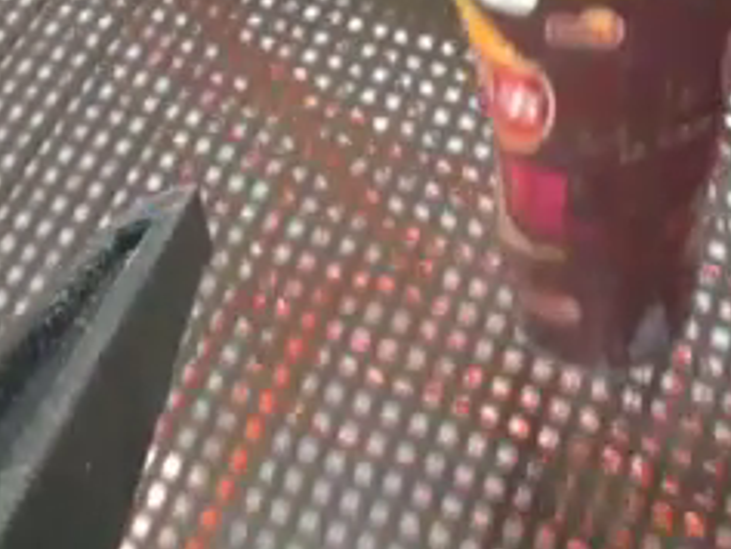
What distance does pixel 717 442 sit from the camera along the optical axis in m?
0.333

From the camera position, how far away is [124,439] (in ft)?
0.354

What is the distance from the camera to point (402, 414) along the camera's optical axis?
36.2cm

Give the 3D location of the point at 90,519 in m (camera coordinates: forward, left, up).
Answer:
(0.099, 0.025, -0.023)

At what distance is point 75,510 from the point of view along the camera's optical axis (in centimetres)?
9.6

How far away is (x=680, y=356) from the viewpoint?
0.346 m

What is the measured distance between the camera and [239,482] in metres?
0.360

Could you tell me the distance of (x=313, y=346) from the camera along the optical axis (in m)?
0.379

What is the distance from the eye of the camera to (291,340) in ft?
1.252

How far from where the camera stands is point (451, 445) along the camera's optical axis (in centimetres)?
35.4

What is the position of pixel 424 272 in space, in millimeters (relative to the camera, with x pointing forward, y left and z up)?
(381, -23, 0)
